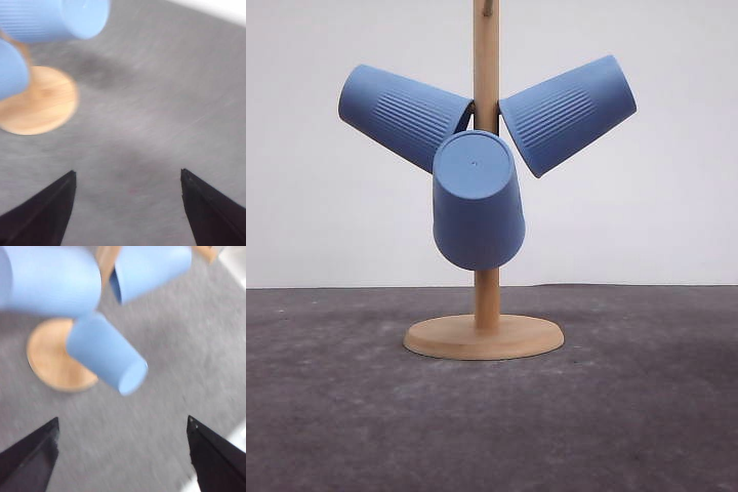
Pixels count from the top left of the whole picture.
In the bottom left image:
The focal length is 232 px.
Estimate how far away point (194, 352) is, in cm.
61.7
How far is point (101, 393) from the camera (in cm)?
46.9
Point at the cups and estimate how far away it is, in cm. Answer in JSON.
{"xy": [106, 354], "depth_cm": 31.3}
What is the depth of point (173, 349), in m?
0.595
